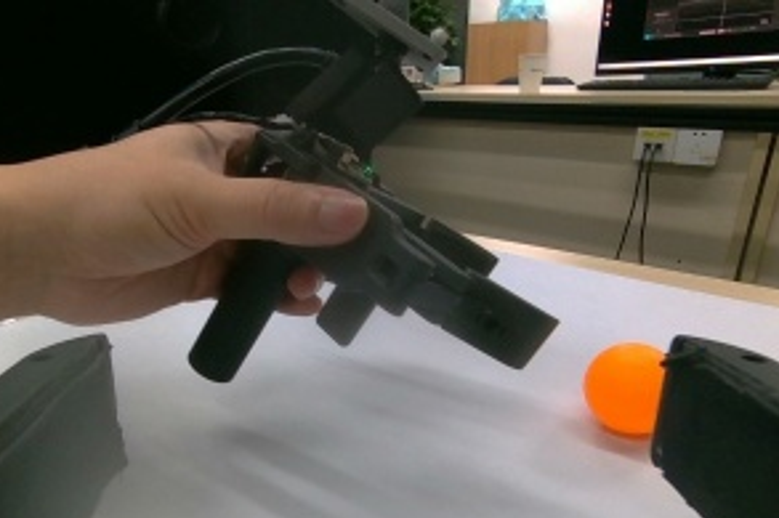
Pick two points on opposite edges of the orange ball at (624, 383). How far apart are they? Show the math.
Real size ≈ 3.9 cm
Edge pixels: (624, 344), (624, 434)
Apparent size = 434 - 344 = 90 px
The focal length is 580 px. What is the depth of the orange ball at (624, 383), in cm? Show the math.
Distance = focal length · real size / apparent size = 580 · 3.9 / 90 = 25.1 cm
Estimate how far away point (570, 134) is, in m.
1.496
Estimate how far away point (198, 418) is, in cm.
28.4
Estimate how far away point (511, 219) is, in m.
1.682
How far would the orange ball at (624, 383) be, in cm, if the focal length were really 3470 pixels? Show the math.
Distance = focal length · real size / apparent size = 3470 · 3.9 / 90 = 150.4 cm
